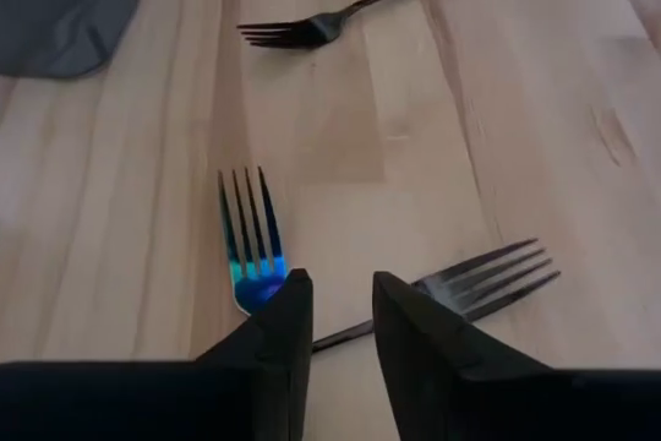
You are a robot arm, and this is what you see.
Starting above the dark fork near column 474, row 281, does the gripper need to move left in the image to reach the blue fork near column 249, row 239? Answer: yes
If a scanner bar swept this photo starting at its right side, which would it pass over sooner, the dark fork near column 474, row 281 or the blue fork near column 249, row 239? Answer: the dark fork
